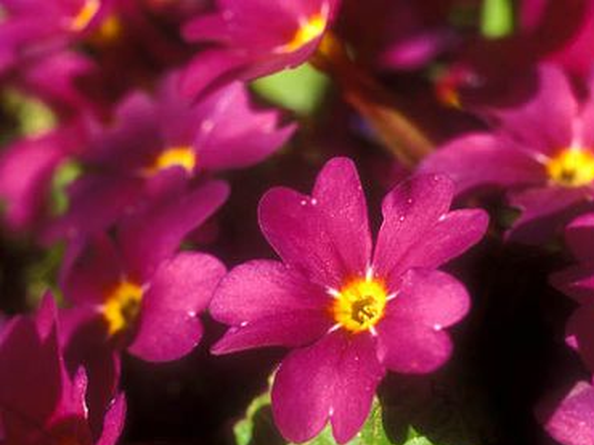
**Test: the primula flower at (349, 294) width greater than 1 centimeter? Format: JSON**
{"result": true}

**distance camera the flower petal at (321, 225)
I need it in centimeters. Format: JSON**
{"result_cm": 17.8}

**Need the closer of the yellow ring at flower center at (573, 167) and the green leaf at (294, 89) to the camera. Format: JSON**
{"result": "yellow ring at flower center"}

